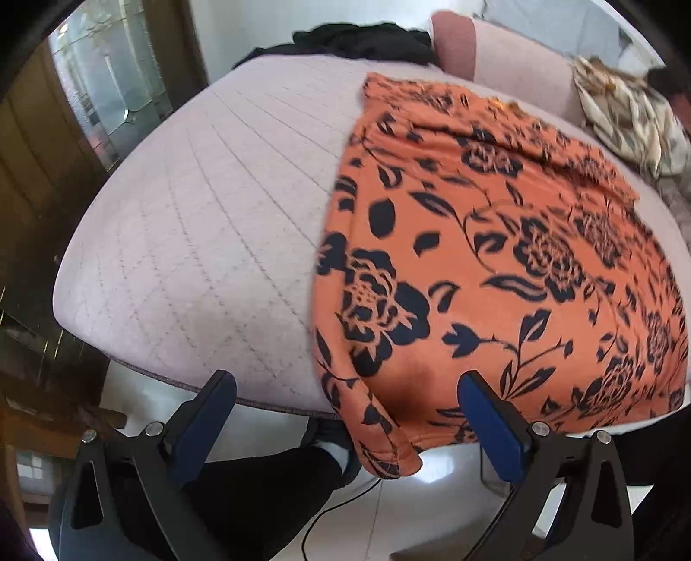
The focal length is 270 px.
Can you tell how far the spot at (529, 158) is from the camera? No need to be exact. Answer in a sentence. The camera sees the spot at (529, 158) at a depth of 9 inches.
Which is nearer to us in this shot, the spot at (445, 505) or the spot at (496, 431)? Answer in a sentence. Weighing the spot at (445, 505) against the spot at (496, 431) for camera distance, the nearer is the spot at (496, 431).
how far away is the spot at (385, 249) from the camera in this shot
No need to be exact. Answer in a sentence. From the viewpoint of this photo, the spot at (385, 249) is 6 inches away.
